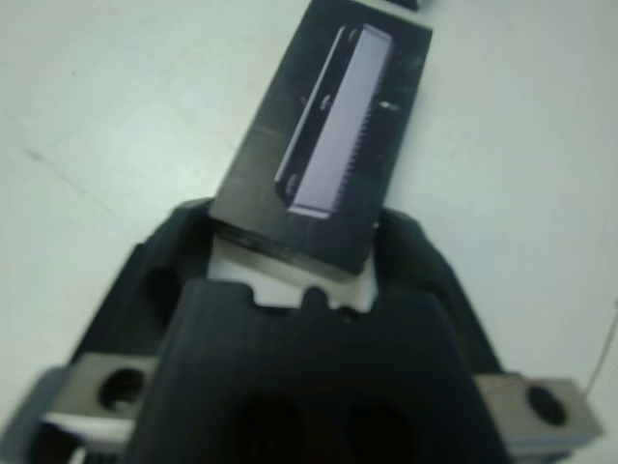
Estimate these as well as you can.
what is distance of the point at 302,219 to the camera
9.5 centimeters

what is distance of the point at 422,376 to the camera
4.5 centimeters

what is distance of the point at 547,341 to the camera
10.9 centimeters

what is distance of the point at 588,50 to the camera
15.7 centimeters

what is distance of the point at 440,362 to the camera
4.7 centimeters

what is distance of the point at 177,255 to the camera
8.3 centimeters

